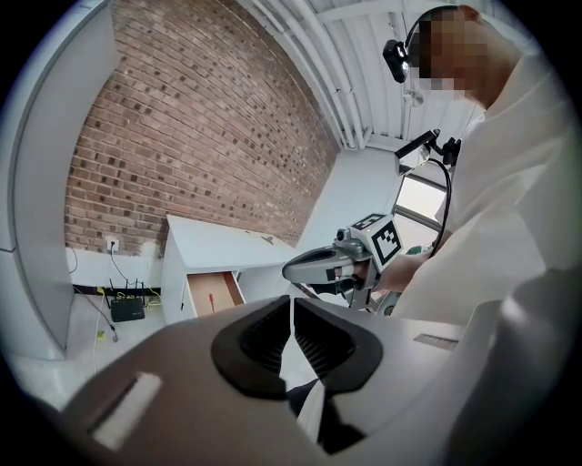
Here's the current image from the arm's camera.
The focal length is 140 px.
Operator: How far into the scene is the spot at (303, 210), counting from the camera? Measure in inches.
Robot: Roughly 85.1 in from the viewpoint.
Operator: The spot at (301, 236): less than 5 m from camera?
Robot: Yes.
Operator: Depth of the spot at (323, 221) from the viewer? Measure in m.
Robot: It's roughly 2.318 m from the lens.
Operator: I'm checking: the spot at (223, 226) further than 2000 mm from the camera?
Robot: No.
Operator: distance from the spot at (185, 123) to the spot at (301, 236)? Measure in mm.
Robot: 2198 mm or so.
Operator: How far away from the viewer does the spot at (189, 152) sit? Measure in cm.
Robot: 75.8 cm or so.
